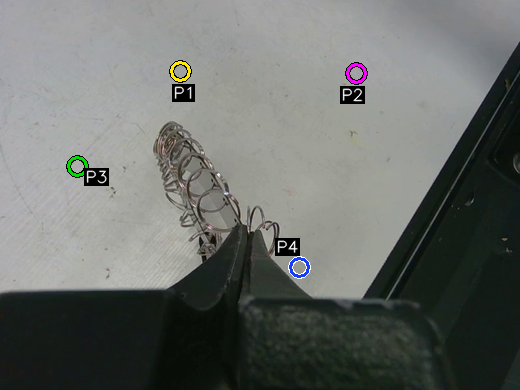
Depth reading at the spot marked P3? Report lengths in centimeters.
31.8
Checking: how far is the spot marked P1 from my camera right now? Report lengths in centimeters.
35.2
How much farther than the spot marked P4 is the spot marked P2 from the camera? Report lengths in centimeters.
5.5
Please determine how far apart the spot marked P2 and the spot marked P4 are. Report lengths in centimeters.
23.6
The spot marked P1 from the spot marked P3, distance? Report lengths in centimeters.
14.8
